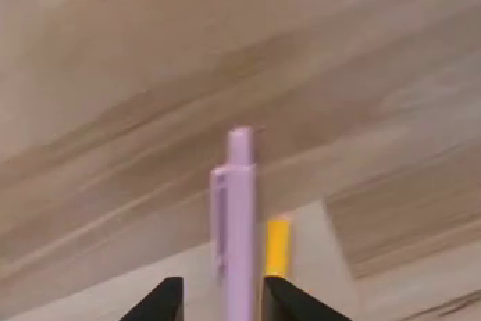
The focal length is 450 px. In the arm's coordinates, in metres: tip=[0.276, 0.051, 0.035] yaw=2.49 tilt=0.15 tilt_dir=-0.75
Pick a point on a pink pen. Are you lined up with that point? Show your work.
Pink pen: pixel (232, 300)
Going straight down, the gripper lands at: (235, 230)
Error right in the image ≈ 0.000 m
Error up in the image ≈ -0.026 m
Image right, in the arm's axes = (cos(yaw), sin(yaw)) = (cos(2.49), sin(2.49)) = (-0.795, 0.606)
Image up, in the arm's axes = (-sin(yaw), cos(yaw)) = (-0.606, -0.795)
Move = error right × image right + error up × image up = 0.000 × (-0.795, 0.606) + (-0.026) × (-0.606, -0.795) = (0.016, 0.021) m
New position = tip + move = (0.276, 0.051) + (0.016, 0.021) = (0.292, 0.072) m
Distance to move = √(0.016² + 0.021²) = 0.026 m
Lined up (within 0.02 m)? 0.026 ≥ 0.02, so no
